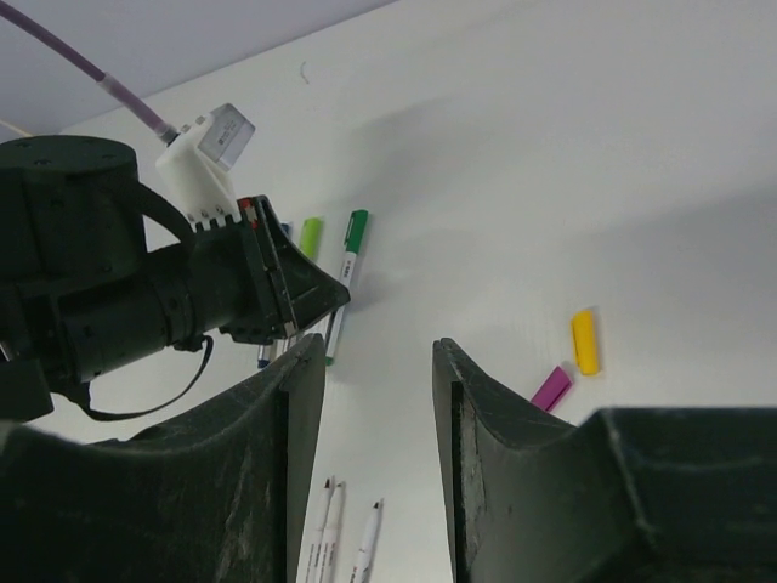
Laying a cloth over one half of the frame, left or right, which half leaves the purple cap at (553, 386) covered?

Right.

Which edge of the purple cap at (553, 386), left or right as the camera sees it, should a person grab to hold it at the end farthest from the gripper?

Right.

